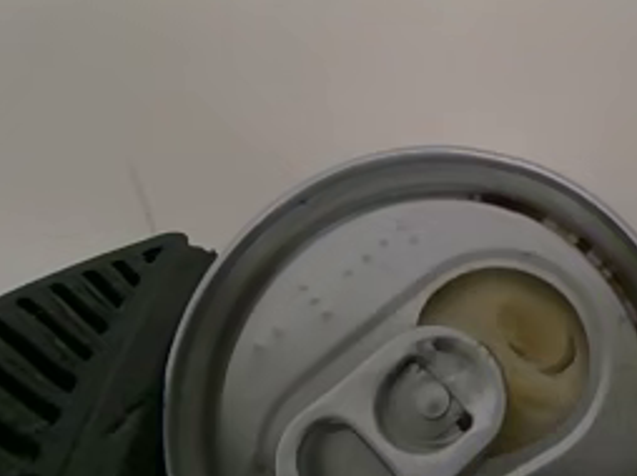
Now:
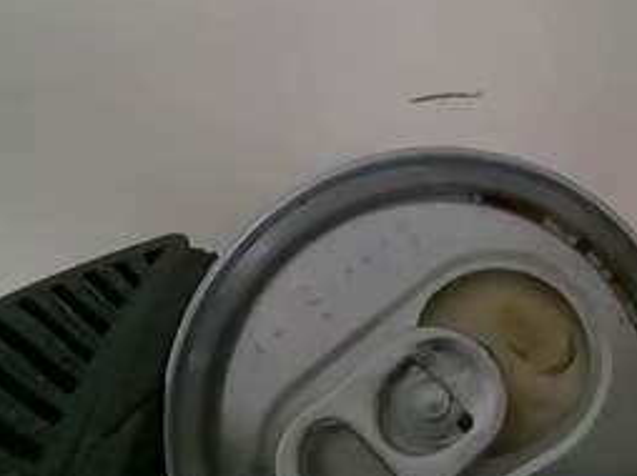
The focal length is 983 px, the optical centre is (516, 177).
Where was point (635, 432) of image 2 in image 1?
moved
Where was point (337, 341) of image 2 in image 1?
moved
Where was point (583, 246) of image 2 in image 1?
moved
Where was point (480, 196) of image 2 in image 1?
moved
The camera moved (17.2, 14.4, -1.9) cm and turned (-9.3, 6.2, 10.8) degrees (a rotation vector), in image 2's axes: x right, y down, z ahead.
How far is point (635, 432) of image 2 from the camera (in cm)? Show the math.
In image 1: it moved, so can't triangulate
Estimated depth ≈ 10.1 cm
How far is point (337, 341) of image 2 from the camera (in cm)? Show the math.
In image 1: it moved, so can't triangulate
Estimated depth ≈ 10.3 cm
